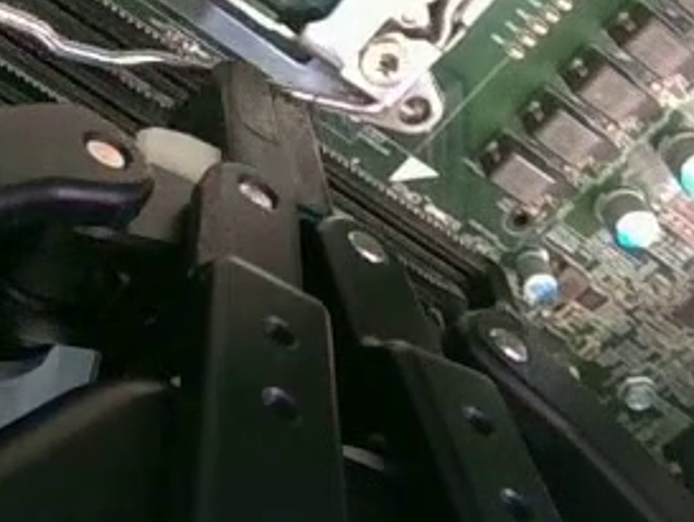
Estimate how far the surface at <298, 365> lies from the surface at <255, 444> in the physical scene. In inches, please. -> 0.5 inches
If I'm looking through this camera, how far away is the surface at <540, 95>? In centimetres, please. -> 18.4 centimetres
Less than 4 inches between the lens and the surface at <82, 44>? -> nope
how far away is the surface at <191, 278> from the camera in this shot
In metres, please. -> 0.100 metres
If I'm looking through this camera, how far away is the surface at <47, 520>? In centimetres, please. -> 7.0 centimetres
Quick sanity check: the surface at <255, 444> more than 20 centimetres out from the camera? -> nope
